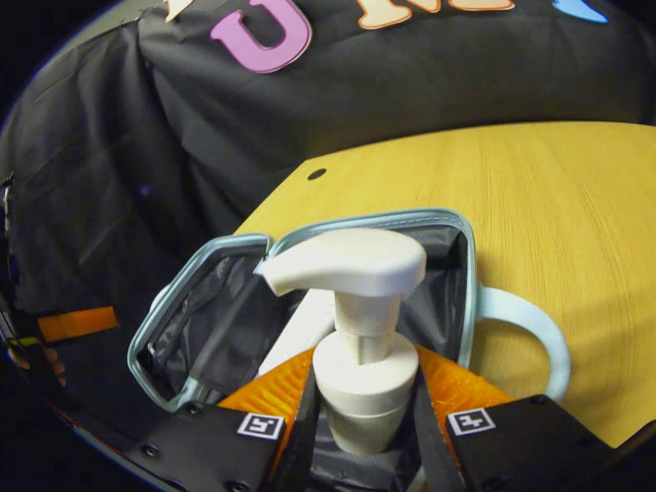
Which has more distance from the camera: the white pump bottle at 351,267 or the wooden table at 571,203?
The wooden table
Find the depth of pixel 414,145. Use centimetres. Roughly is fine. Say it as you would aloud.
Fifty-four centimetres
Where along the depth axis is pixel 381,204, counting from the camera? Use centimetres. Roughly is fine. Say it as you would aloud.
Forty-three centimetres
How far does the camera sit from pixel 521,402? Use centimetres. Roughly is fine. Say it as you would aloud.
Six centimetres
Can you estimate how far pixel 521,402 is from the wooden table at 571,203? Use centimetres. Roughly is fine. Say it as you would aloud.
Thirty-four centimetres
How far into the scene is pixel 479,75, counting from the camera? Use centimetres. Roughly is fine. Say it as you would aloud.
Thirty-seven centimetres
Which is more close to camera, pixel 339,190 or pixel 480,412?
Pixel 480,412
How distant is pixel 220,337 from the white pump bottle at 351,267? Use centimetres. Roughly is fine. Say it as you would aloud.
Twenty-three centimetres
